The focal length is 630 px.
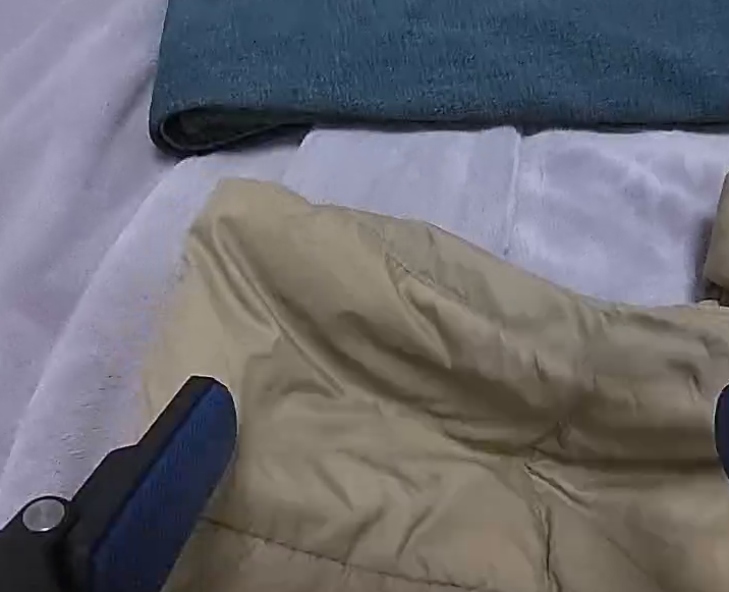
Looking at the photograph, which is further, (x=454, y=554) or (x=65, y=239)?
(x=65, y=239)

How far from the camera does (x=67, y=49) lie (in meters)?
0.320

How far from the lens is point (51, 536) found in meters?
0.075

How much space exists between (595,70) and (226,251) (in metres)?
0.215

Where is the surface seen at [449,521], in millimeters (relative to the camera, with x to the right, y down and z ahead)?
(23, 67, 176)

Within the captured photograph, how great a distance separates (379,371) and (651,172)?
0.181 m

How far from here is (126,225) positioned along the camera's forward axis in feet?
0.874

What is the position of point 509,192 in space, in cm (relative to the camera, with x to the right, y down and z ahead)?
(6.5, -4.7, 27.5)

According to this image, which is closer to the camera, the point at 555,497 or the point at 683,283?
the point at 555,497

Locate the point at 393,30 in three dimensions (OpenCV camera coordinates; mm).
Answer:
(12, -136, 302)

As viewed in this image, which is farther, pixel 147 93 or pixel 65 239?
pixel 147 93

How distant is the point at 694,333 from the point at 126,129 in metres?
0.272

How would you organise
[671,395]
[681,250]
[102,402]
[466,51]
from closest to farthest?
[671,395] → [102,402] → [681,250] → [466,51]

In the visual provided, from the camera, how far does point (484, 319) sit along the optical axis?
0.583 ft

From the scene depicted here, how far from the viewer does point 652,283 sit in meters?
0.247

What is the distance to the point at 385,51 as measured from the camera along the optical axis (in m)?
0.296

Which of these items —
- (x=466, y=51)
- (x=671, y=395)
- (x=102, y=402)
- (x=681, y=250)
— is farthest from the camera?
(x=466, y=51)

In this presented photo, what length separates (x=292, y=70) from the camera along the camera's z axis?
289mm

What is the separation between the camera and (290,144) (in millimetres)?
291

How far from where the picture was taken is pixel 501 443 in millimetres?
187

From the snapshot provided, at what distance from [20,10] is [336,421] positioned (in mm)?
345

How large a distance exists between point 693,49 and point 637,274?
0.486 ft

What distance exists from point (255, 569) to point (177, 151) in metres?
0.204
